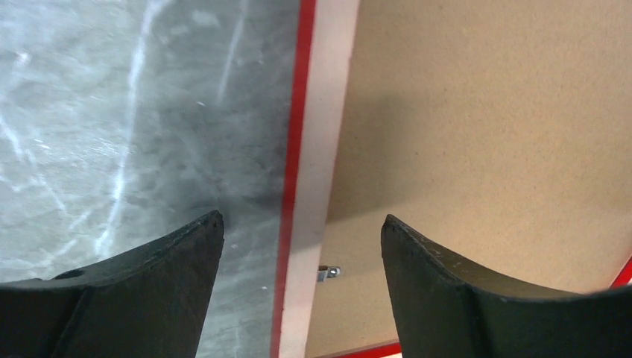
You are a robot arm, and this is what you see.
**Looking at this photo, what's the depth of point x=601, y=30? Roughly is fine.**
Approximately 6 inches.

**what depth is point x=375, y=136 at
Roughly is fine.**
Approximately 6 inches.

**Is point x=438, y=227 more in the foreground than point x=241, y=175?**
No.

